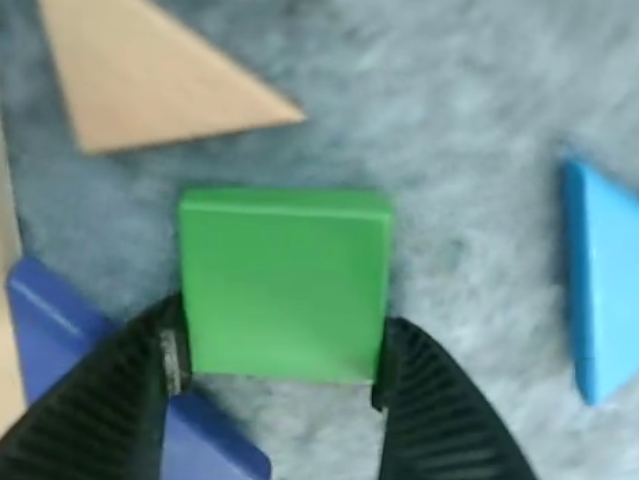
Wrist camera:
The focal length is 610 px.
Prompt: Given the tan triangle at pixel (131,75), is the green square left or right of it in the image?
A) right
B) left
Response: A)

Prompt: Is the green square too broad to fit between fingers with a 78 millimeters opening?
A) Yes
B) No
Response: B)

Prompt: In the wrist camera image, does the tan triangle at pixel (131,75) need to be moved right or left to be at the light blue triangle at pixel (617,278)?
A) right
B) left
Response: A)

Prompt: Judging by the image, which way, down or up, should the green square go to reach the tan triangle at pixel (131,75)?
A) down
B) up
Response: B)

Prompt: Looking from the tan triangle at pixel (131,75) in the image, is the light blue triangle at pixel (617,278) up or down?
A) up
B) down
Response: B)

